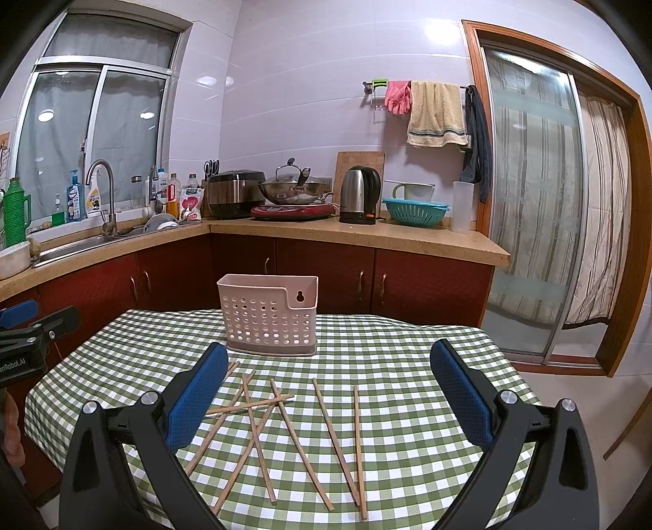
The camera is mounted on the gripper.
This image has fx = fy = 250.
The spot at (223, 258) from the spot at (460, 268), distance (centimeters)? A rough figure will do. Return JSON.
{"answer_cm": 91}
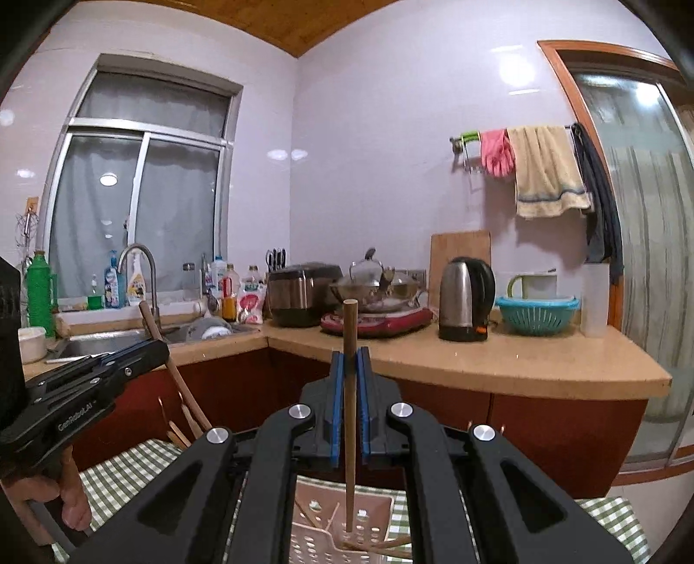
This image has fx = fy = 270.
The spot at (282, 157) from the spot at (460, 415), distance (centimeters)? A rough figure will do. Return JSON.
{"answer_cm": 175}
